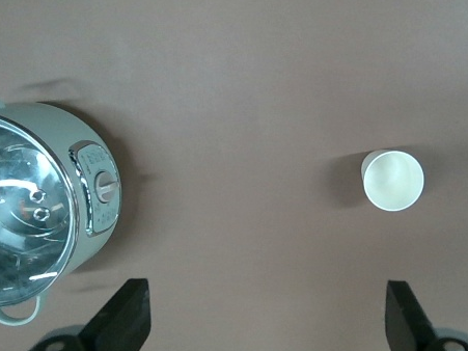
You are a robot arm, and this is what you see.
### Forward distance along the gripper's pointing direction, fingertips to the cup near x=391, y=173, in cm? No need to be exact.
Around 42 cm.

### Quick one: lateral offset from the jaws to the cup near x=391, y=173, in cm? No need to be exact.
15 cm right.

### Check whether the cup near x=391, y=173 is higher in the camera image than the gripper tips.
Yes.

